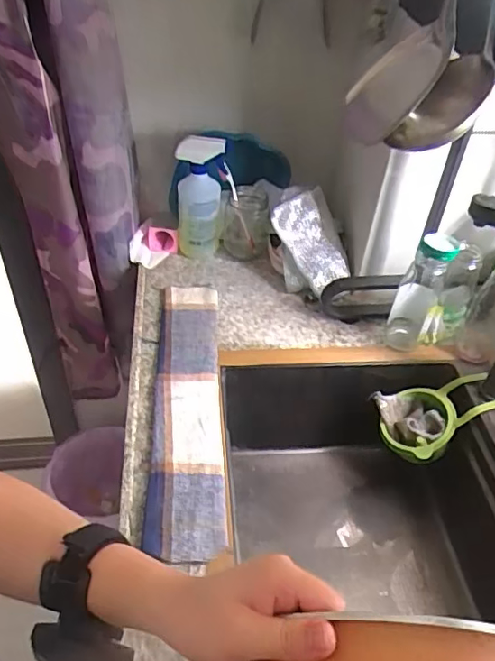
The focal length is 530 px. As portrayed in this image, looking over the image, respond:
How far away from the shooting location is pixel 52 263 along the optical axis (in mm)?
940

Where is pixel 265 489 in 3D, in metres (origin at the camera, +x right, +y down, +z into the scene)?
(0.030, 0.261, 0.869)

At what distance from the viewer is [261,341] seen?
82.4 centimetres

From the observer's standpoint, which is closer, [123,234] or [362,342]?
[362,342]

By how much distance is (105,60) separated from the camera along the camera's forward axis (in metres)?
0.807

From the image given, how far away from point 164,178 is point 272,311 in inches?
14.99

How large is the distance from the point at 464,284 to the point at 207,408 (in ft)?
1.440

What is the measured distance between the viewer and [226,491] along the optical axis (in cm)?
61.8

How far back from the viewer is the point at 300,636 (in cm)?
26.9

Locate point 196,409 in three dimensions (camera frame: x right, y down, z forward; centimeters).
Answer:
(-6.8, 10.5, 70.6)

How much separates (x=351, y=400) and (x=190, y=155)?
0.474m

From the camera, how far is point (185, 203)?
36.45 inches

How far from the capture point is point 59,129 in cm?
81.4

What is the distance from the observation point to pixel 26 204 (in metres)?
0.888

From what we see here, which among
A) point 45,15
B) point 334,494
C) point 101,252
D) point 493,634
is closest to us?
point 493,634

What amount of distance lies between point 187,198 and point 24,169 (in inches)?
10.08

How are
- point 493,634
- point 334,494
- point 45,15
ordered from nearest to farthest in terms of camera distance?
1. point 493,634
2. point 45,15
3. point 334,494

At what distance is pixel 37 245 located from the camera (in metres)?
0.942

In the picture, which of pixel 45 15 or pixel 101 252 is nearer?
pixel 45 15

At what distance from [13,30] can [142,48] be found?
0.332 m

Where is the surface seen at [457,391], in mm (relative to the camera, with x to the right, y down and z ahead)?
(312, 91, 785)

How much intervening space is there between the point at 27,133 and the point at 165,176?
298 millimetres

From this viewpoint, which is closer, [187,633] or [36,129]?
[187,633]
